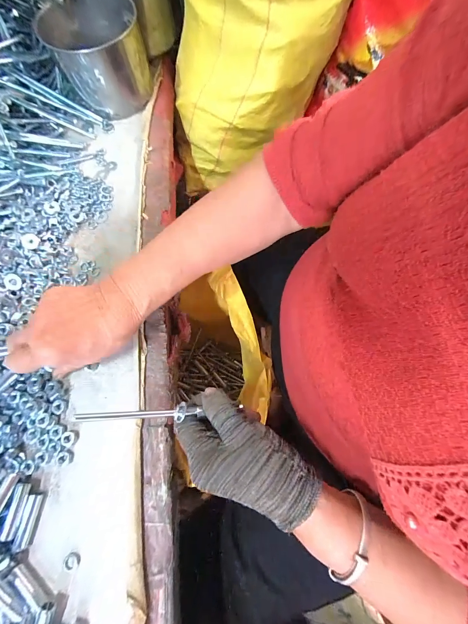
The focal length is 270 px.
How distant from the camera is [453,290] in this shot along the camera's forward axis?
6.12 inches

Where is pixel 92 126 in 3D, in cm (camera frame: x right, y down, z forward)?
(-21.6, -28.3, 42.0)

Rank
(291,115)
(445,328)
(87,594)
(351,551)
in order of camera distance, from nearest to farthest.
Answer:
(445,328), (351,551), (87,594), (291,115)

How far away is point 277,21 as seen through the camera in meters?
0.363

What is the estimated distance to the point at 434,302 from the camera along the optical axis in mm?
166

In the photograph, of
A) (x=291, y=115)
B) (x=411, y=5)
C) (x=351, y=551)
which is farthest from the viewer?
(x=291, y=115)

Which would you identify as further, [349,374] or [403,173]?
[349,374]

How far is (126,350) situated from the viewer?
0.998 feet

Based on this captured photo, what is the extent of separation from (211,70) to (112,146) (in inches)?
7.51

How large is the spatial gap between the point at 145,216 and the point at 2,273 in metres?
0.180

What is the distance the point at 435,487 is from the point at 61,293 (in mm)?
323

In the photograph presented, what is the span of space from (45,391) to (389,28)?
625 mm

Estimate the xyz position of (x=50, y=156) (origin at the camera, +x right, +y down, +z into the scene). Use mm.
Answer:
(-260, -220, 389)

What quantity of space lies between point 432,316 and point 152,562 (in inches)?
11.99

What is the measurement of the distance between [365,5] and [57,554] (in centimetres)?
74.9

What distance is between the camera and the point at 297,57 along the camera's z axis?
399mm

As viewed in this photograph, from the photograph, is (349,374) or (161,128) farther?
(161,128)

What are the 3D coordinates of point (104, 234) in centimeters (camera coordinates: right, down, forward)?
(-17.2, -10.3, 36.5)

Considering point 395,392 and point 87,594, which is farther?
point 87,594

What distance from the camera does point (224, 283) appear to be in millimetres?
419

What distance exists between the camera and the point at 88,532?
0.831ft

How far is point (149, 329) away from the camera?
1.057 ft

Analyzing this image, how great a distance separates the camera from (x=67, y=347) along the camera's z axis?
242 millimetres
